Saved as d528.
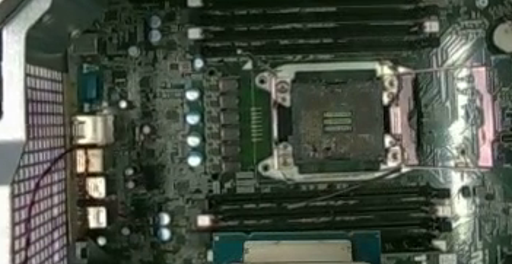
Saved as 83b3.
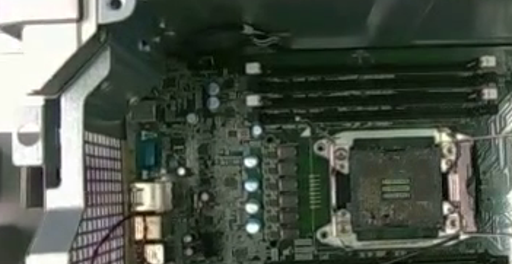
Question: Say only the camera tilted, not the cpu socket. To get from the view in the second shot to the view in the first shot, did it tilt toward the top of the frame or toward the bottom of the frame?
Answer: Toward the bottom of the frame.

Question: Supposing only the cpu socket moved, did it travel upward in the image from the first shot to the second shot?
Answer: No.

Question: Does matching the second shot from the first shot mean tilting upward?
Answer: Yes.

